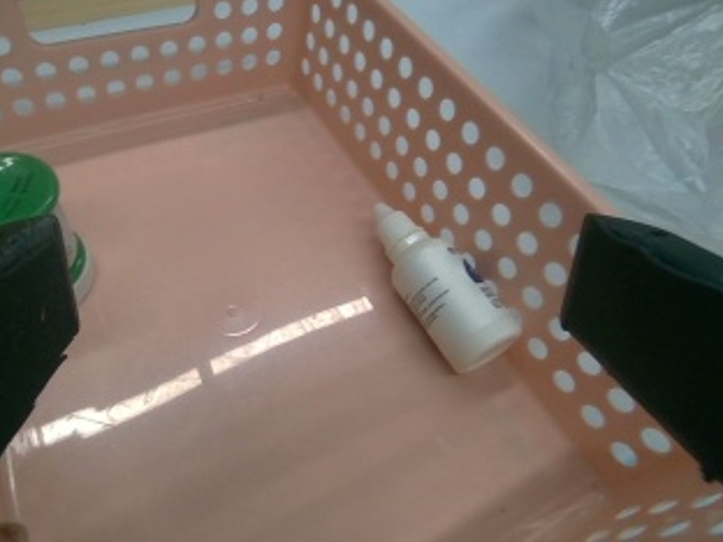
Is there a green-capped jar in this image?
Yes

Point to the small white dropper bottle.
x=443, y=293

